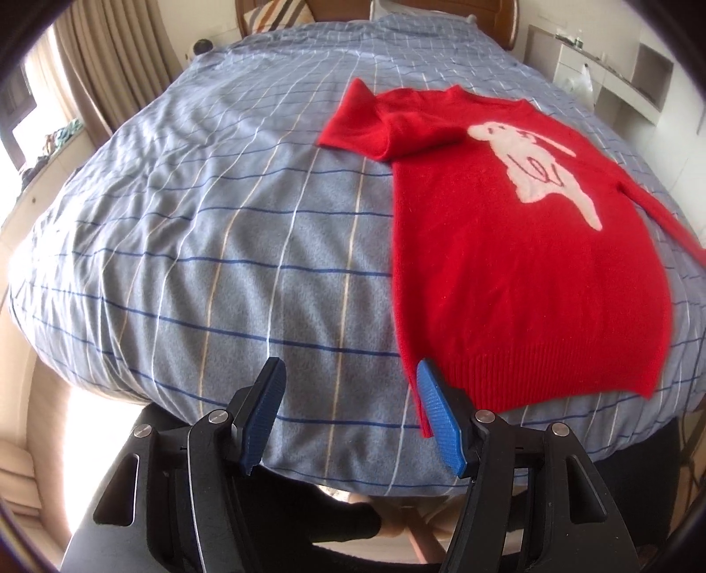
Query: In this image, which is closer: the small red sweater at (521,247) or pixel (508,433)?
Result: pixel (508,433)
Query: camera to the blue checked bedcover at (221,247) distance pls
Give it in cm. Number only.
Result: 18.7
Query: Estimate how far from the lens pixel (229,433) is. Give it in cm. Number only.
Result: 6.8
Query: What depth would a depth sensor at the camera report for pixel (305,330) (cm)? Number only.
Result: 17.1
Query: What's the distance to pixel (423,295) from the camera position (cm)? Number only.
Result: 16.4
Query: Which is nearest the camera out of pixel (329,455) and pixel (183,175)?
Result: pixel (329,455)
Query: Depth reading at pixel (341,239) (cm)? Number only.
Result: 18.8
